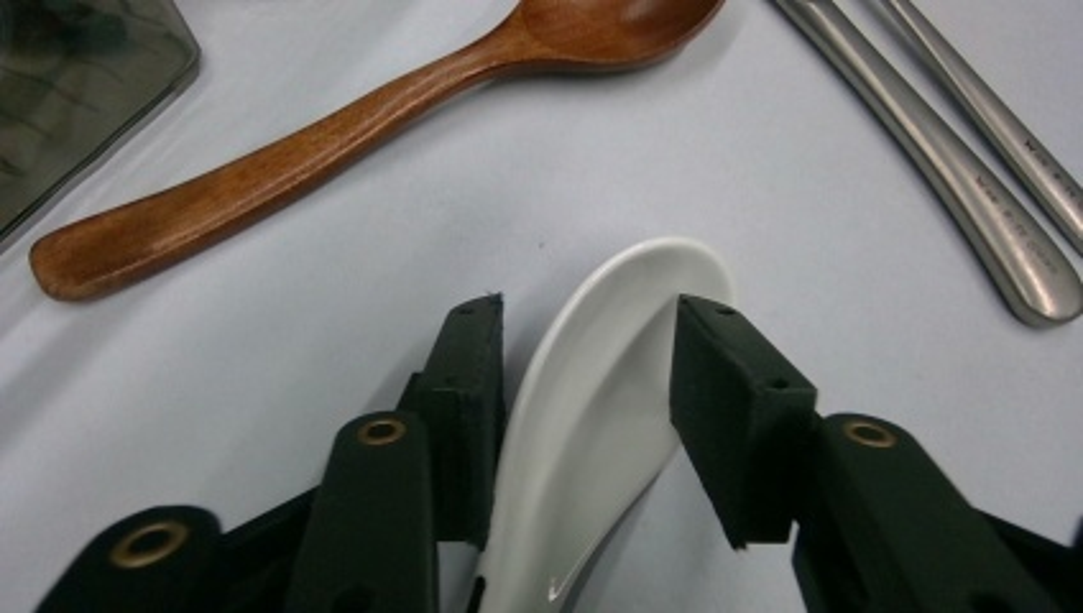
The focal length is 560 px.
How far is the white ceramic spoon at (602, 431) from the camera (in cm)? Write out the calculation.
True size: about 2.9 cm
Edges: (516, 400), (669, 456)
Size in pixels = sqrt((669 - 516)^2 + (456 - 400)^2) = 163 px
Distance = focal length * true size / size in pixels = 560 * 2.9 / 163 = 10.0 cm
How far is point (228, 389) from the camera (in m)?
0.11
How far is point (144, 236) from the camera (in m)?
0.11
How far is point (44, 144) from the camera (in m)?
0.11
